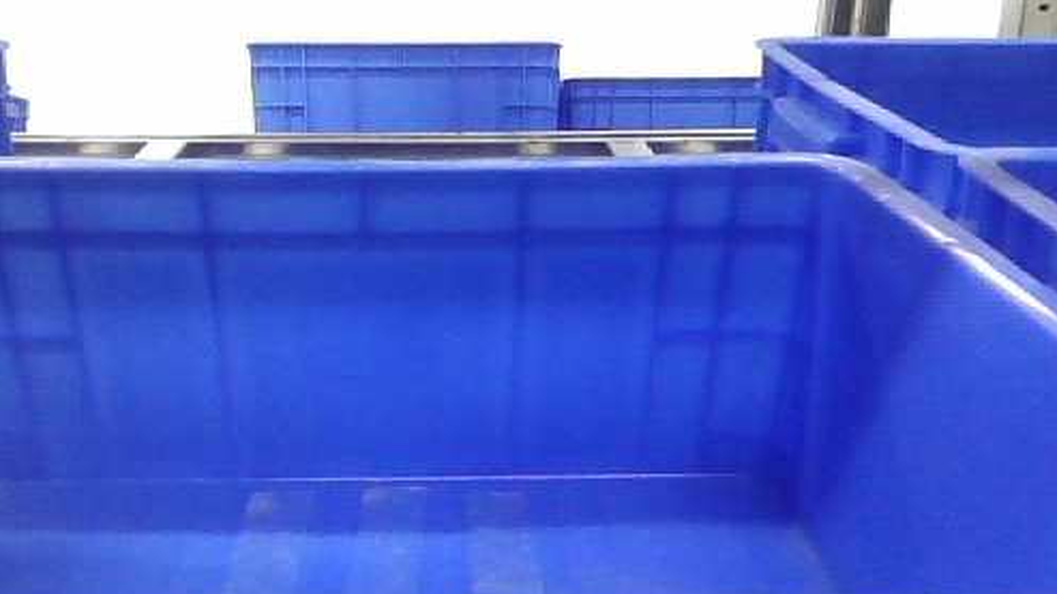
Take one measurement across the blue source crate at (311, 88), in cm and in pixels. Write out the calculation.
Physical size ≈ 42.6 cm
Edges: (254, 87), (558, 87)
Size in the image = 558 - 254 = 304 px
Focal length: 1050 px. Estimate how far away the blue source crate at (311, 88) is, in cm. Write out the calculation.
Depth = focal length · physical size / size in the image = 1050 · 42.6 / 304 = 147.1 cm
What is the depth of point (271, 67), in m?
1.477
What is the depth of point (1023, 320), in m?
0.313
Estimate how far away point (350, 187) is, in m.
0.455
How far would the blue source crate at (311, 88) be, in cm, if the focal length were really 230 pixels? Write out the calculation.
Depth = focal length · physical size / size in the image = 230 · 42.6 / 304 = 32.2 cm
